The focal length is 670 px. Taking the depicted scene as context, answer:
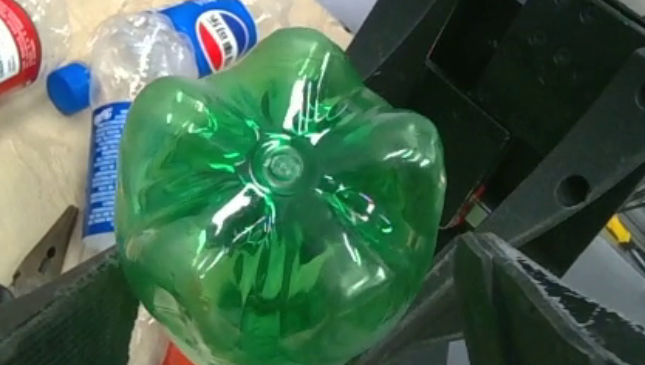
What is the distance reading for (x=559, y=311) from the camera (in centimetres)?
9.5

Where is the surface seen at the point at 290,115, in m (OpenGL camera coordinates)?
(-0.006, 0.012, -0.121)

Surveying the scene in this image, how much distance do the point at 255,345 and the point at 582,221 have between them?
11.9 centimetres

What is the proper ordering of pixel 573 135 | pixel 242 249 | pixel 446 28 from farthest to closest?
pixel 446 28
pixel 573 135
pixel 242 249

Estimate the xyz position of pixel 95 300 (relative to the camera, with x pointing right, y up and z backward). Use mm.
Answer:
(-37, -19, -112)

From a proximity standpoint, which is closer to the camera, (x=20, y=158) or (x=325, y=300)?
(x=325, y=300)

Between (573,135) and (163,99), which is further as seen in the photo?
(573,135)

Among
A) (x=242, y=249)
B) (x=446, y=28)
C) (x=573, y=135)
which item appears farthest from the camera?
(x=446, y=28)

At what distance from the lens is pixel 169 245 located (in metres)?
0.111

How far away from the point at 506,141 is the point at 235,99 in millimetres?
119

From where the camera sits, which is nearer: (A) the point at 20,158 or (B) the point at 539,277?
(B) the point at 539,277

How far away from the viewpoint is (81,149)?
434 millimetres

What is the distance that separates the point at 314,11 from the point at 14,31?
39.9 centimetres

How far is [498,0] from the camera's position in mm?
210

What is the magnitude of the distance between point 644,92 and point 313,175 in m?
0.111

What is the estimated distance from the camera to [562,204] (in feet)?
0.598

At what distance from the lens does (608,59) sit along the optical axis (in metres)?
0.191

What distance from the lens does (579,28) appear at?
0.194 meters

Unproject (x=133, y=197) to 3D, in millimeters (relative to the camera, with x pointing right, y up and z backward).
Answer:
(-33, -2, -117)

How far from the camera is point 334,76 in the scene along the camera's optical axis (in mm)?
127

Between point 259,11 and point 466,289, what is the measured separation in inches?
17.93

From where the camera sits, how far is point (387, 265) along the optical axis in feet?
0.391
